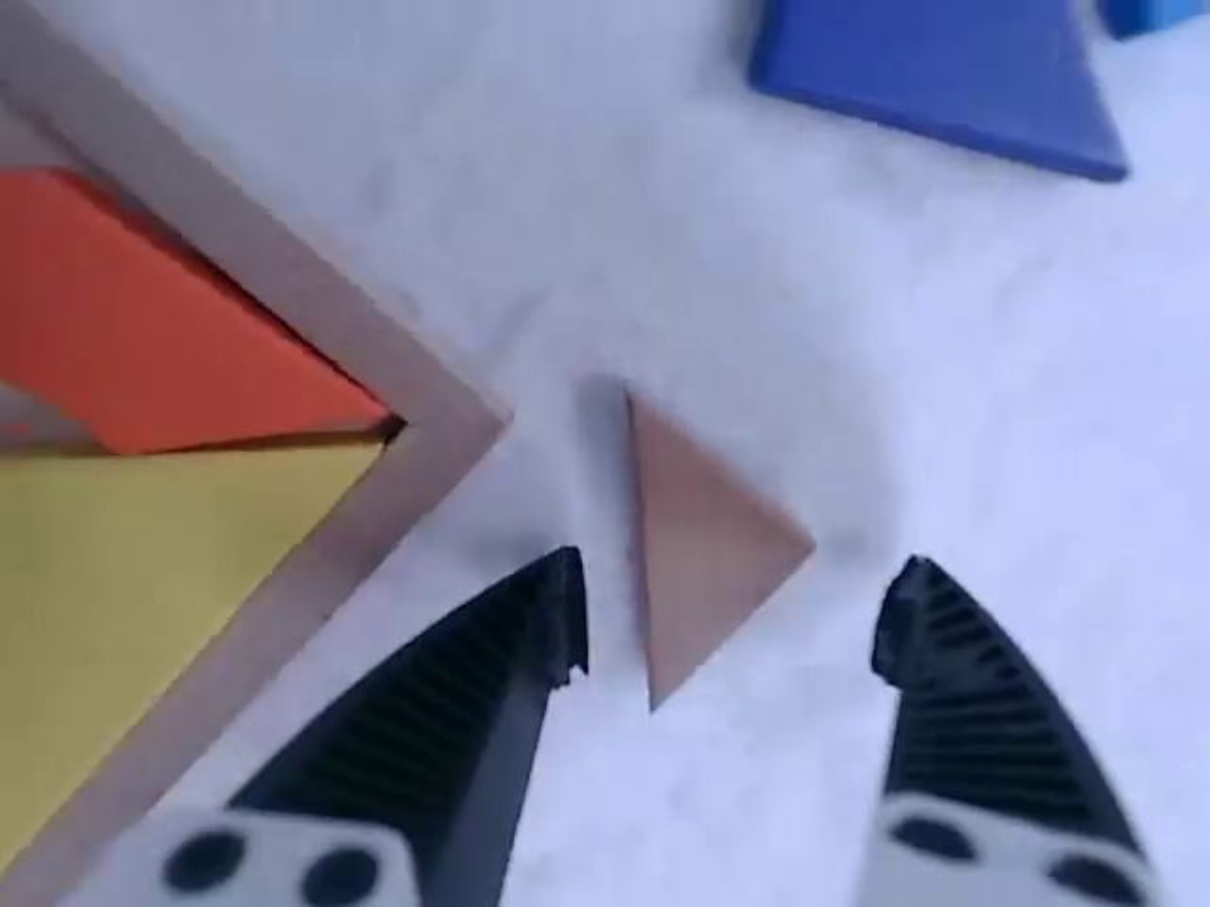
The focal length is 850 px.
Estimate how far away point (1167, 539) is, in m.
0.128
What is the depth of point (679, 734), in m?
0.135
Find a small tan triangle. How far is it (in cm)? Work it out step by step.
Position in the image: (709, 539)
Opposite edges: (639, 551), (811, 540)
Size in pixels = √((811 − 639)² + (551 − 540)²) = 172 px
True size ≈ 2.5 cm
Distance = focal length × true size ÷ size in pixels = 850 × 2.5 ÷ 172 = 12.4 cm
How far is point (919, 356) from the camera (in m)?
0.118
